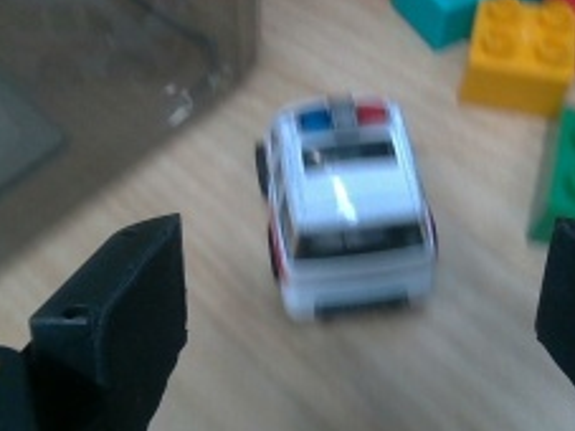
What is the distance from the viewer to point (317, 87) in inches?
7.47

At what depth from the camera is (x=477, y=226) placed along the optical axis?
157mm

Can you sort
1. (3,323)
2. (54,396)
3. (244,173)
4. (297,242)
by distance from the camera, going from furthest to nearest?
(244,173) → (3,323) → (297,242) → (54,396)

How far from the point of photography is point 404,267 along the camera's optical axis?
129mm

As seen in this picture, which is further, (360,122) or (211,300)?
(211,300)

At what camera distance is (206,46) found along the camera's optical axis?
0.169 meters

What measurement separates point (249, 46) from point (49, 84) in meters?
0.069

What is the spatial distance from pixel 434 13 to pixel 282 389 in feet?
0.437

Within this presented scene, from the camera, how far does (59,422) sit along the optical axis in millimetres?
67

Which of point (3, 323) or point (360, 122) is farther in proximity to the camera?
point (3, 323)

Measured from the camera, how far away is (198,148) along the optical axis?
17.8cm

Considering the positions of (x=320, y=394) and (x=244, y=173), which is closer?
(x=320, y=394)

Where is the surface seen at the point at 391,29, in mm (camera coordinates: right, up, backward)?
(38, 69, -203)

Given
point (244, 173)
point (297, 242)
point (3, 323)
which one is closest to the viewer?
point (297, 242)

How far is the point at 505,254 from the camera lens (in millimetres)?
151

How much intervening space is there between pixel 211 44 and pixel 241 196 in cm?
4.7

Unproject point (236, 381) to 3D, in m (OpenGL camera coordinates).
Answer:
(-0.013, -0.042, -0.138)

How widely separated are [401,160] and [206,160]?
0.072 m

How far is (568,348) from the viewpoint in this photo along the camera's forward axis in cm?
8.2

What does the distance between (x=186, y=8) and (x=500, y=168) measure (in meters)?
0.103

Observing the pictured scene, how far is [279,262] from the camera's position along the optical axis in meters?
0.133

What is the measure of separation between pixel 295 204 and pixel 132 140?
73 millimetres

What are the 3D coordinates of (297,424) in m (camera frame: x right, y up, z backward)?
(0.002, -0.050, -0.131)
